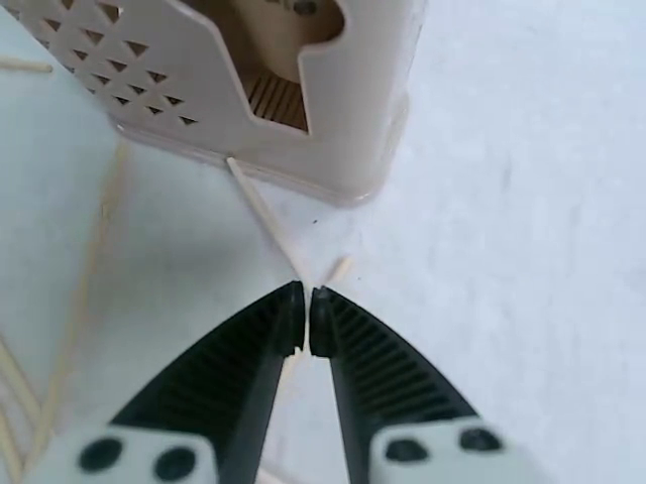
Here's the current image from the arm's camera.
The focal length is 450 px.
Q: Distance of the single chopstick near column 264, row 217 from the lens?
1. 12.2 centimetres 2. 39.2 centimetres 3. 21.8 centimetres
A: 3
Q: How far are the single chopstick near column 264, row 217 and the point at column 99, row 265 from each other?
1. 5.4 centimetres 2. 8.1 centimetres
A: 2
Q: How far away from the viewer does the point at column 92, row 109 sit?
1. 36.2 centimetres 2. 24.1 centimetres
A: 2
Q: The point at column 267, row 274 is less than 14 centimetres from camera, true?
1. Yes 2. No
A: 2
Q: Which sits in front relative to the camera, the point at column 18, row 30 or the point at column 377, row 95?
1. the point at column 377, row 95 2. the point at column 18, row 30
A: 1
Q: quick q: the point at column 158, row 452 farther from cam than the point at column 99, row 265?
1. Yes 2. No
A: 2
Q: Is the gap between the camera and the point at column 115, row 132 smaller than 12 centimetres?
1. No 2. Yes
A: 1
